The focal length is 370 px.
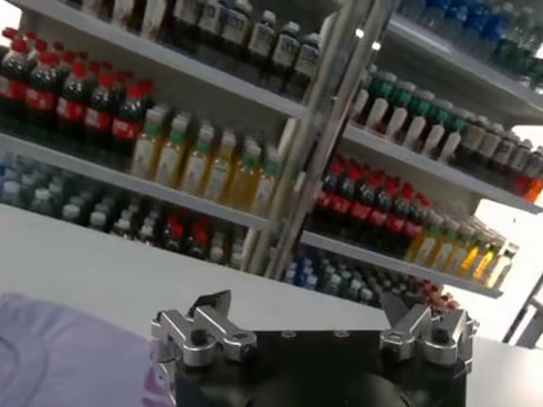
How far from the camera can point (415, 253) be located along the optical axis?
1279 mm

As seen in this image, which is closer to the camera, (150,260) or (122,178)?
(150,260)

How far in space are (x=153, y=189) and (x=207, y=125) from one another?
9.90 inches

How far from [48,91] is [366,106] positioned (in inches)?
35.31

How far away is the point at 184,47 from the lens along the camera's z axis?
102.3cm

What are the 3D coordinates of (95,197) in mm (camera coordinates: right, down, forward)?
(-569, -19, 1202)

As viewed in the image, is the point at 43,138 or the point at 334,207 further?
the point at 334,207

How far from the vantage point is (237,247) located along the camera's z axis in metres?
1.246

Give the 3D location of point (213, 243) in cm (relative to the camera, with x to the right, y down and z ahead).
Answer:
(-18.8, 13.3, 120.7)

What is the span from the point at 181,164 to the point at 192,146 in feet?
0.202

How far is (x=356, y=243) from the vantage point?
123.0 centimetres

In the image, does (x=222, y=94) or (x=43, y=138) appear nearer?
(x=43, y=138)

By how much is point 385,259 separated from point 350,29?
2.435 feet

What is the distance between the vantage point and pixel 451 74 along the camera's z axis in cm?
129.2

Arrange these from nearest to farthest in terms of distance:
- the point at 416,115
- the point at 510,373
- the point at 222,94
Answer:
1. the point at 510,373
2. the point at 416,115
3. the point at 222,94

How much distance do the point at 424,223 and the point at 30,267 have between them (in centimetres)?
118.3

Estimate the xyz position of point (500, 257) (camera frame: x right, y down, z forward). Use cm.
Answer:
(86.4, 20.2, 133.4)

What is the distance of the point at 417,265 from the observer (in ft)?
4.168

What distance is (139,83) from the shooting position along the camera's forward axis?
113.8 cm

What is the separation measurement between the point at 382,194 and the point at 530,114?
0.767 m

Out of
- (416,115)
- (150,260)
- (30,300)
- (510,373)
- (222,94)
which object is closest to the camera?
(30,300)

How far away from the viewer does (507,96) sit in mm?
1286

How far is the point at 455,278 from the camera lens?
1297 millimetres
